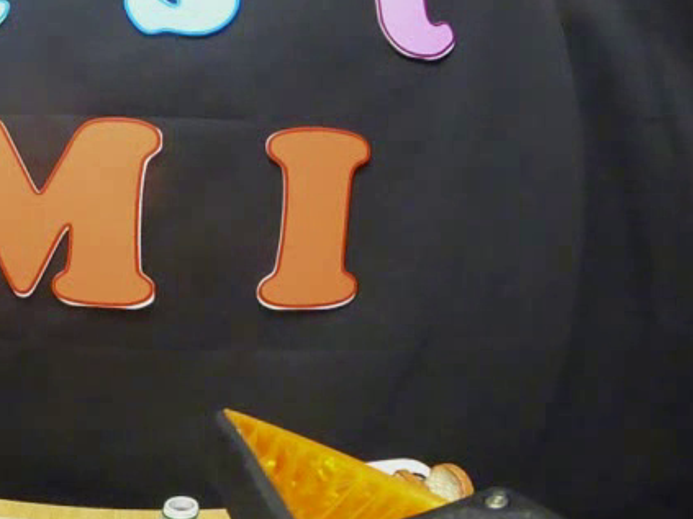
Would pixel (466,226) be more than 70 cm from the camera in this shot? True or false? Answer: True.
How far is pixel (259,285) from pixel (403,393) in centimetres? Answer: 34.8
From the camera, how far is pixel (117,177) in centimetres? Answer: 68.0
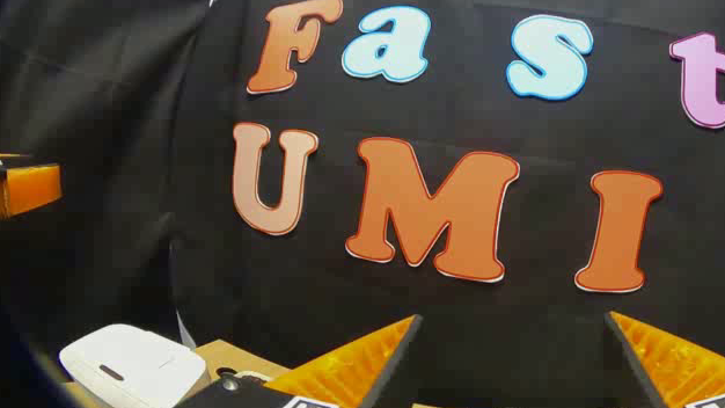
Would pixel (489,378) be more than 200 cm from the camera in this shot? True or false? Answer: False.
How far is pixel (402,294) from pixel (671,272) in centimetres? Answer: 60.2
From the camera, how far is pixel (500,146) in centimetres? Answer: 72.9
